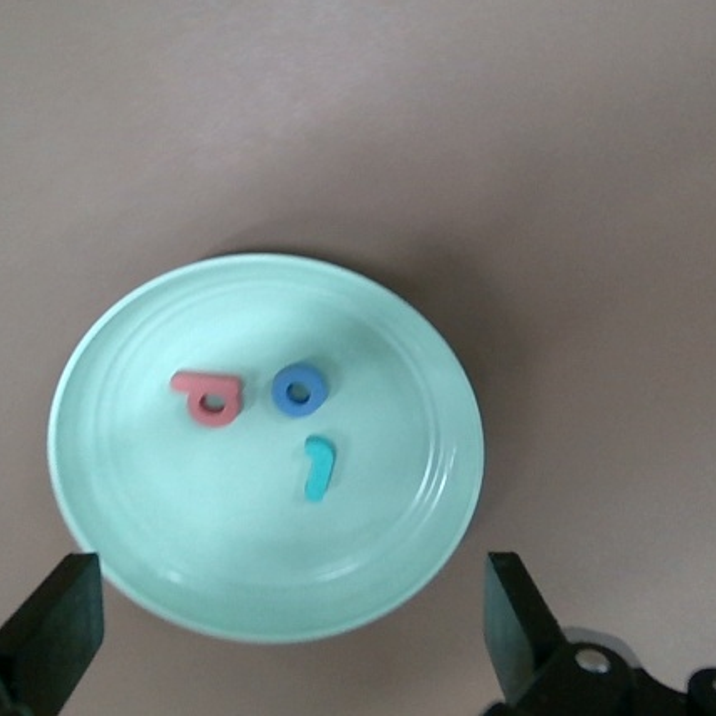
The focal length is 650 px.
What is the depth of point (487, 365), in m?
0.312
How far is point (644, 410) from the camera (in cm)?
32.0
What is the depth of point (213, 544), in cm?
32.6
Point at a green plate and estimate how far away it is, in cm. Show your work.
Position in the image: (194, 514)
Edge pixels: (49, 448), (482, 448)
Span in pixels = 482 - 49 = 433 px
Actual span ≈ 19.7 cm
Distance from the camera = focal length · actual span / span in pixels = 650 · 19.7 / 433 = 29.6 cm
